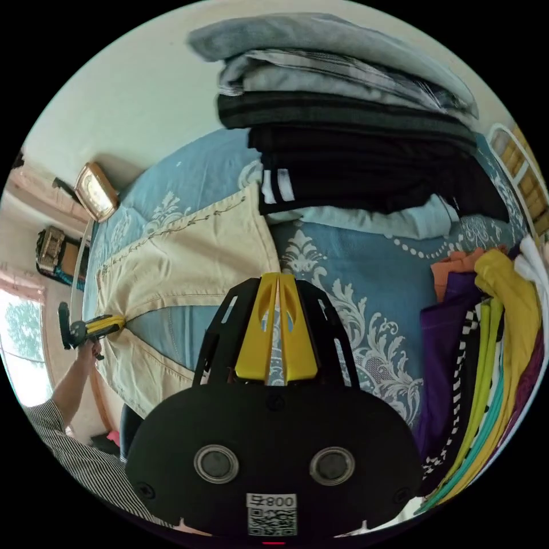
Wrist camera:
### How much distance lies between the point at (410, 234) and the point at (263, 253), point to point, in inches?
~12.2 in

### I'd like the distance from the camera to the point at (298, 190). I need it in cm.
~24.0 cm

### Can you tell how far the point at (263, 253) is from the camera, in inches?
~12.4 in

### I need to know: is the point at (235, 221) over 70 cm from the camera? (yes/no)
No

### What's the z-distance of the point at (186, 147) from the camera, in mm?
~548 mm

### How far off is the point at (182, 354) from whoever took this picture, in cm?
~34.6 cm

